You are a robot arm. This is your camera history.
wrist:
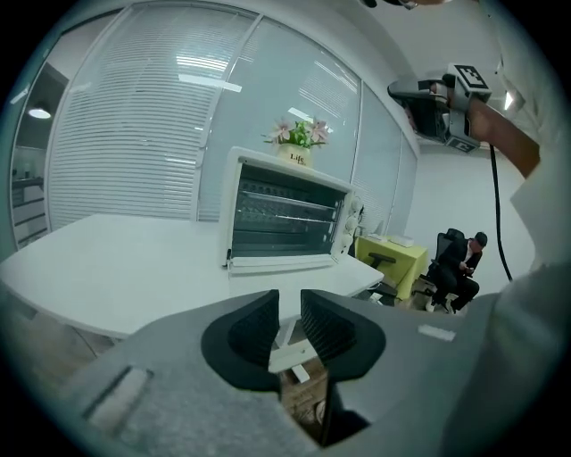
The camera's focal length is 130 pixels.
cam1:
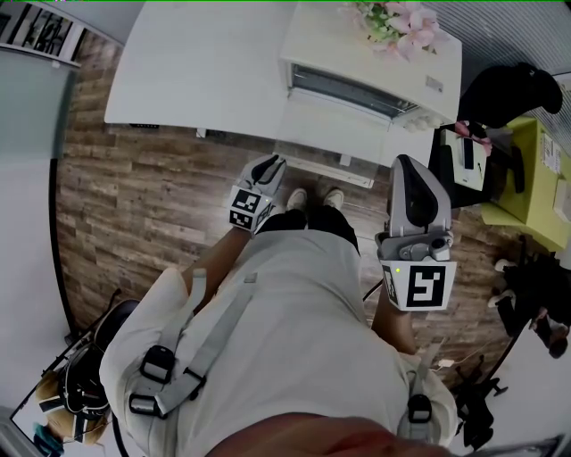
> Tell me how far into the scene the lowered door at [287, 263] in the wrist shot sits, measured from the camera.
about 0.35m
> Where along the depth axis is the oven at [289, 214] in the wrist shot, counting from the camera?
about 0.37m
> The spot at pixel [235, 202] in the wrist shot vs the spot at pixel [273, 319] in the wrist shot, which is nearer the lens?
the spot at pixel [273, 319] in the wrist shot
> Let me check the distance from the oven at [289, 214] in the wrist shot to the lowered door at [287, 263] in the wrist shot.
about 0.13m
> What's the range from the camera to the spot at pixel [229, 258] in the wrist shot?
about 0.29m
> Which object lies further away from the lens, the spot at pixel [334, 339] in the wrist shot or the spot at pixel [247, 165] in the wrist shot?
the spot at pixel [247, 165] in the wrist shot
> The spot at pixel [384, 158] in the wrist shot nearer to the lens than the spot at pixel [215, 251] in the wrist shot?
no
